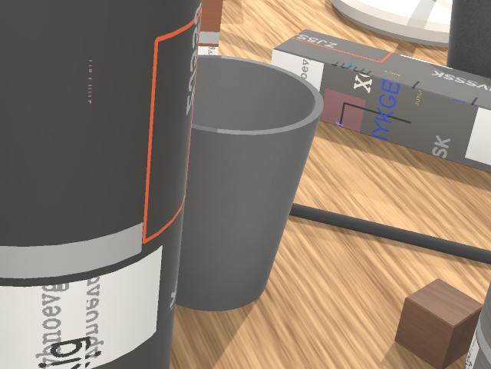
Of the cup at [241, 177] and point [68, 113], the camera is closer to point [68, 113].
Between point [290, 231] and point [426, 316], the nearer to the camera turns out to be point [426, 316].
Measured from the camera, point [474, 287] sits behind the cube at [438, 324] by 5.5 cm.
The Euclidean distance from the cube at [438, 324] to the cup at [241, 177] measures 8.9 cm.
The z-distance from the camera to point [239, 164] is 27.5 cm.
Point [296, 66] has a depth from the camera of 47.2 cm.
In this image, the depth of point [208, 170] is roughly 27.7 cm.
